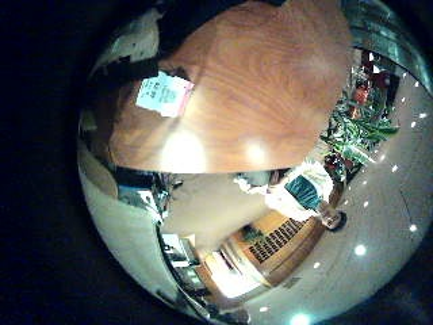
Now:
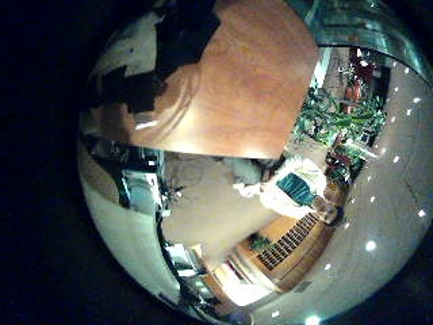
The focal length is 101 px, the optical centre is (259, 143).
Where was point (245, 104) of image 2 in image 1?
[291, 103]
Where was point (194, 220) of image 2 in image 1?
[190, 211]
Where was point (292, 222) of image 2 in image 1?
[286, 217]
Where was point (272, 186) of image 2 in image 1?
[280, 188]
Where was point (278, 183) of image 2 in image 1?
[286, 185]
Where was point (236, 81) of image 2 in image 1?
[288, 66]
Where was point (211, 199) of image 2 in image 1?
[210, 192]
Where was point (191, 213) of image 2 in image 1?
[188, 205]
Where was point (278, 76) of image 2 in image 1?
[326, 72]
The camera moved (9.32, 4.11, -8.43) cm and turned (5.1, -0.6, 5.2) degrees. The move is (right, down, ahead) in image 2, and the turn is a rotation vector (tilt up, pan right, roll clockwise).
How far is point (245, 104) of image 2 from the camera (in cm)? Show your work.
Same point in image 1: (291, 103)
Lens distortion: small
With the camera's turn undone = (291, 103) rotated by (-5.1, 0.6, -5.2) degrees = (288, 110)
Parallax in x = 288 - 245 = 43 px
Pixels from centre = 288 - 259 = 29 px
Depth = (focal length * move right - pixels from centre * move ahead) / parallax = (101 * 9.32 - 29 * (-8.43)) / 43 = (941.32 - (-244.47)) / 43 = 1185.79 / 43 = 27.6 cm
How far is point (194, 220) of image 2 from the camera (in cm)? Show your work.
Same point in image 1: (190, 211)
Lens distortion: too large to triangulate
Estimated depth ≈ 121.3 cm
